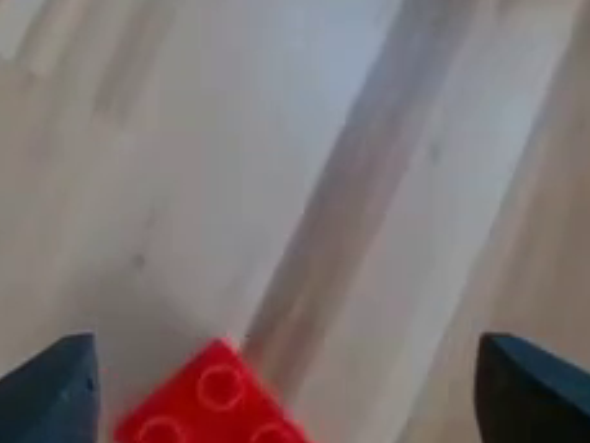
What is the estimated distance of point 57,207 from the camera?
0.617 ft

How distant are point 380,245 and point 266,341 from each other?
0.036 m

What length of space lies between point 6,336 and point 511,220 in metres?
0.125

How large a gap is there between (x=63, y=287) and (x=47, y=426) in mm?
111

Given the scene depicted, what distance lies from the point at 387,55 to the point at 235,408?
0.313 ft

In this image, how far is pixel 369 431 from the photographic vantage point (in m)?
0.198

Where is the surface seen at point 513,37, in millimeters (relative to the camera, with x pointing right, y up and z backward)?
(55, 47, -219)

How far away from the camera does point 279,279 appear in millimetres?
198

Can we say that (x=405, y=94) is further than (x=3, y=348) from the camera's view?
Yes

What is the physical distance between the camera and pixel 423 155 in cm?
21.0

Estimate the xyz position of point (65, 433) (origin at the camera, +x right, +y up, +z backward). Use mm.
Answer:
(-24, -22, -85)

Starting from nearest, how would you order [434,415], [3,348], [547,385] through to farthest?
[547,385] < [3,348] < [434,415]

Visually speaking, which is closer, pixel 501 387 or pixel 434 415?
pixel 501 387

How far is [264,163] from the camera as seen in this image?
0.658 ft

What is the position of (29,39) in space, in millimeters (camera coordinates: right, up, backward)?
(-63, 43, -192)

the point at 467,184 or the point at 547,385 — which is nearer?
the point at 547,385

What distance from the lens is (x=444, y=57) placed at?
0.215 metres

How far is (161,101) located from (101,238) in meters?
0.035

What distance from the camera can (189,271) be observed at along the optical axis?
0.633 ft

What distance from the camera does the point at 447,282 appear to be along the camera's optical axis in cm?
20.7

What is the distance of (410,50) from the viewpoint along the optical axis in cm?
21.3

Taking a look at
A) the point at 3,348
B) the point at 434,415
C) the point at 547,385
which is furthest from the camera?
the point at 434,415
